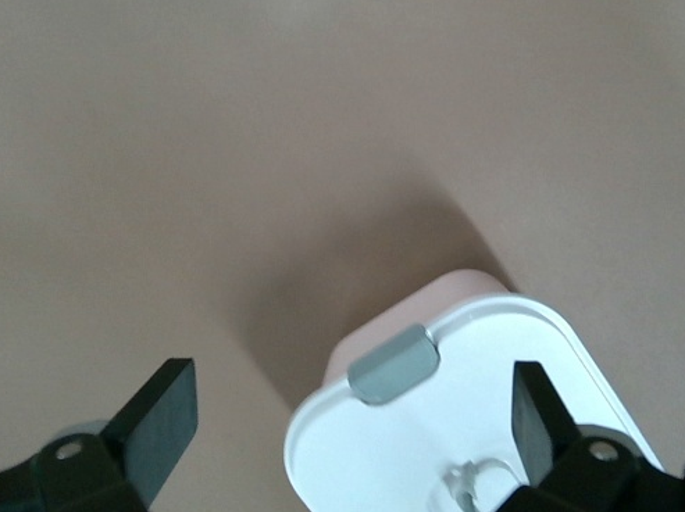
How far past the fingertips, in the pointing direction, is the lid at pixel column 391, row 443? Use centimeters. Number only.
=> 21
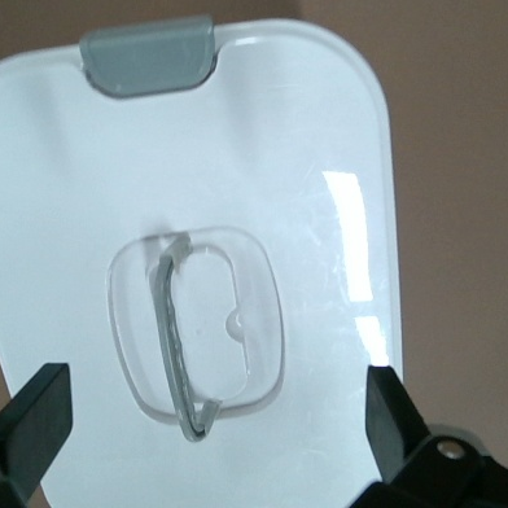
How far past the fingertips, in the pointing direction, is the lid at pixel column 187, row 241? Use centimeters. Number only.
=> 12
